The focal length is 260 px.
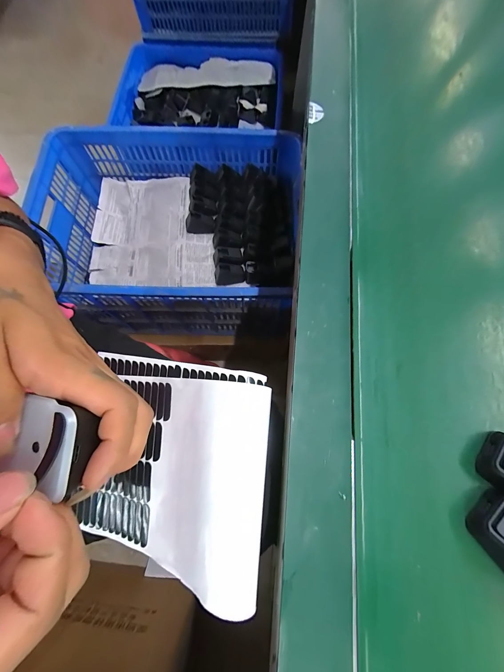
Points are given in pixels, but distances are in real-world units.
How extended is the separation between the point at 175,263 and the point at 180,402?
0.451 metres

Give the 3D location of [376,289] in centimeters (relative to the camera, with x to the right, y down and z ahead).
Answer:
(95.4, -35.6, 201.8)

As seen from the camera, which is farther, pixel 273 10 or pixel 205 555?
pixel 273 10

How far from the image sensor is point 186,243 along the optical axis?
2.119ft

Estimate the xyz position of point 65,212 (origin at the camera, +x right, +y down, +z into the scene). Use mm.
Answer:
(-462, -306, 652)

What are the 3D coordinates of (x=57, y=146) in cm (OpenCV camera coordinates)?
(-47.4, -46.1, 64.3)

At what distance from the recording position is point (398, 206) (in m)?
1.506

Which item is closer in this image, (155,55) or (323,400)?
(323,400)

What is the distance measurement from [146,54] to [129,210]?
3.066 ft

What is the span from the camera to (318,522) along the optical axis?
0.204 meters

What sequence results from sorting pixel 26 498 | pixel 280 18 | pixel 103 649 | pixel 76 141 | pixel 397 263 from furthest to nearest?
pixel 397 263 → pixel 280 18 → pixel 76 141 → pixel 103 649 → pixel 26 498

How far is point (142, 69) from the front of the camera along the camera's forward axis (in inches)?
43.61

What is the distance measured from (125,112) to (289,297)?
42.98 inches

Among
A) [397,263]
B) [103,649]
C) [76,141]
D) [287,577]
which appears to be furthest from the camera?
[397,263]

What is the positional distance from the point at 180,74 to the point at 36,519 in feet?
4.888

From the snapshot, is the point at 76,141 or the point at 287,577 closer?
the point at 287,577

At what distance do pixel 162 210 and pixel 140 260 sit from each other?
14.6 cm

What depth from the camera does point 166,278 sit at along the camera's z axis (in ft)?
2.042

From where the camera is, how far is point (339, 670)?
18.4 centimetres

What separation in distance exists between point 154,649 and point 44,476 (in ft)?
2.316

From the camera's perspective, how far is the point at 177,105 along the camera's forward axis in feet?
3.310

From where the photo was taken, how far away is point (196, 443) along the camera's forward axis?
23.0 cm

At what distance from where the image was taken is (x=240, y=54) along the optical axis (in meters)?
1.048
